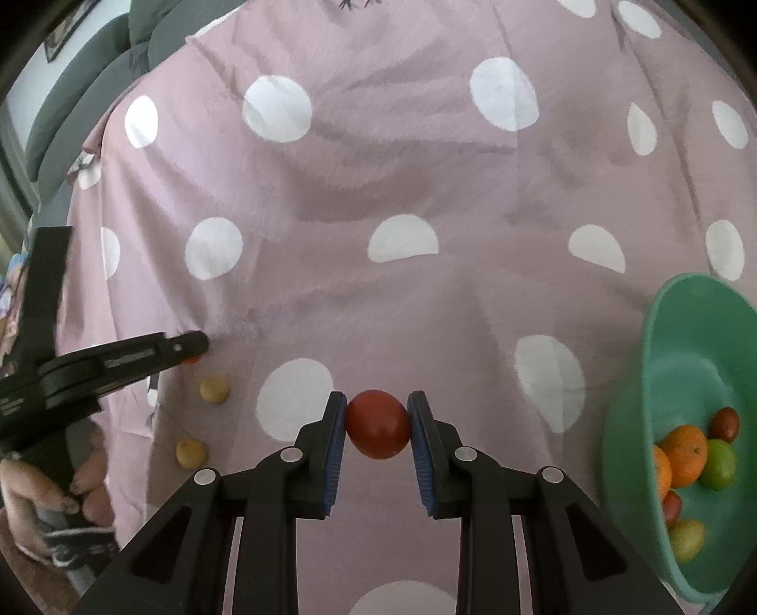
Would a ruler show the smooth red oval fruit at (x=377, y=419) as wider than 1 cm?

yes

